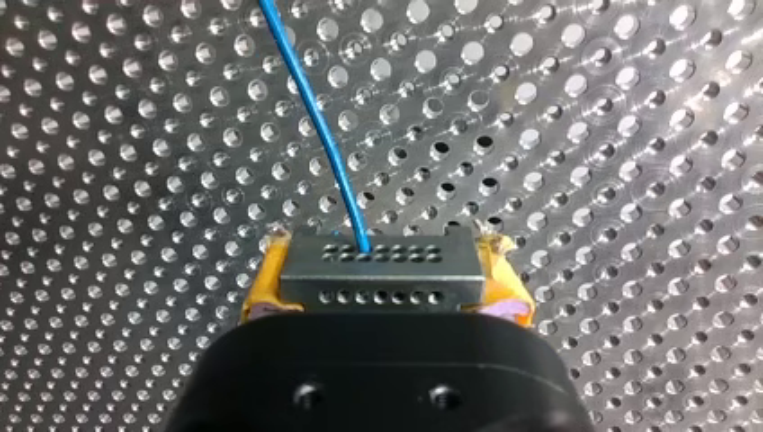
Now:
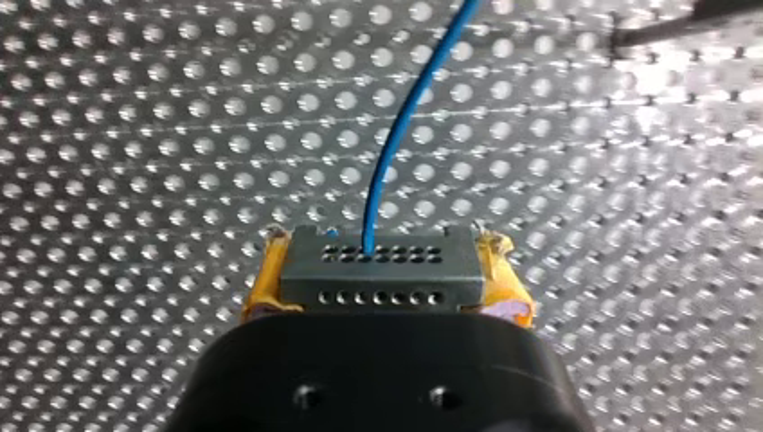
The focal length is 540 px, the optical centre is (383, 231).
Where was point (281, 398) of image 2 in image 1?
on the gripper
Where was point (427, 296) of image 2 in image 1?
moved
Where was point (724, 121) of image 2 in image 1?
out of view
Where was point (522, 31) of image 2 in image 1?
out of view
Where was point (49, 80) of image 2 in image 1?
out of view
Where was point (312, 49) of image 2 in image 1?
out of view
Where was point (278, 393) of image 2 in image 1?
on the gripper
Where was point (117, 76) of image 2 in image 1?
out of view
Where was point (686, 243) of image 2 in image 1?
out of view
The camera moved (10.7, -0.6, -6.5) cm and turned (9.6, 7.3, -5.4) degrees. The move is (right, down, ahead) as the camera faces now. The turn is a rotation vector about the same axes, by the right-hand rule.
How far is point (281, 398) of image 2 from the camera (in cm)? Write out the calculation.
In image 1: it moves with the camera, so can't triangulate
Depth ~ 7.2 cm
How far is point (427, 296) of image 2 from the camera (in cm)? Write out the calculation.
In image 1: it moved, so can't triangulate
Depth ~ 11.5 cm
